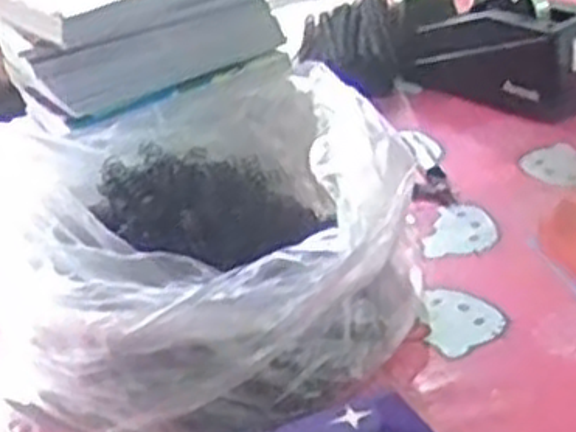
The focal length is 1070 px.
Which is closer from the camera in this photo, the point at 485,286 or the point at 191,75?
the point at 485,286

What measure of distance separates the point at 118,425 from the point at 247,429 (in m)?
0.078

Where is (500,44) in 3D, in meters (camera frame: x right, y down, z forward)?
(0.204, -0.165, 1.024)

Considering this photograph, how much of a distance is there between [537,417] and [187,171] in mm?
271

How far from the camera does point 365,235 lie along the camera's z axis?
627 mm

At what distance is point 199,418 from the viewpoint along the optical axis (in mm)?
643

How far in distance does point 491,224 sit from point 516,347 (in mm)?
159

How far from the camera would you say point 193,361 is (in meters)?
0.627

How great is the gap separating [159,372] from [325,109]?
212 mm

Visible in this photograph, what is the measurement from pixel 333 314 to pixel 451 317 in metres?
0.120

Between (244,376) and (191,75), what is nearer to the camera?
(244,376)

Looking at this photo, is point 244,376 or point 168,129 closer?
point 244,376

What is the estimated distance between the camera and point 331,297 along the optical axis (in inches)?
24.82

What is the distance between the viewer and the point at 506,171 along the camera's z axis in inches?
36.93

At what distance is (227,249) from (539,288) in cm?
24.1

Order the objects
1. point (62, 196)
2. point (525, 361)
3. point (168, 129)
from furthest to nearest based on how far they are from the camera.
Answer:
1. point (168, 129)
2. point (525, 361)
3. point (62, 196)

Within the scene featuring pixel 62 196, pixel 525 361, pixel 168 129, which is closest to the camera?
pixel 62 196

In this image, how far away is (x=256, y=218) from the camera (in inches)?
28.35

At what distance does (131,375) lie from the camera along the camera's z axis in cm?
62.7

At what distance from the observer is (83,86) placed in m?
0.826

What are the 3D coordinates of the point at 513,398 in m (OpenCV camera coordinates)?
(0.141, 0.115, 0.669)

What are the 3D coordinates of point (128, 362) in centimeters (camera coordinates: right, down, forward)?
(-9.4, 8.6, 62.4)

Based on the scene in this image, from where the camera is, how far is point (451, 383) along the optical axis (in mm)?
685
